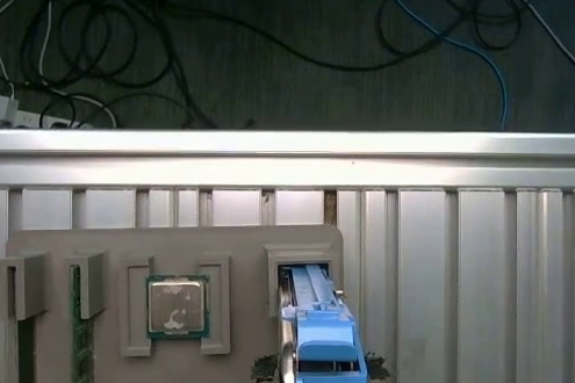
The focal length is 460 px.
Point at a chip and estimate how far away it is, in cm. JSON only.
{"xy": [178, 305], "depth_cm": 27.0}
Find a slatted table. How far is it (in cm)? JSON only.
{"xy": [502, 264], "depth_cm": 30.1}
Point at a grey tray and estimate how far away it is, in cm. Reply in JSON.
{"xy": [236, 251], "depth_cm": 28.5}
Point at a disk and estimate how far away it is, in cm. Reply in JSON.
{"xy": [326, 338], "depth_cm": 13.5}
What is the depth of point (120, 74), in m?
1.106
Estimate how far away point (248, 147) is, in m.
0.291
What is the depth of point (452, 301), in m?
0.299
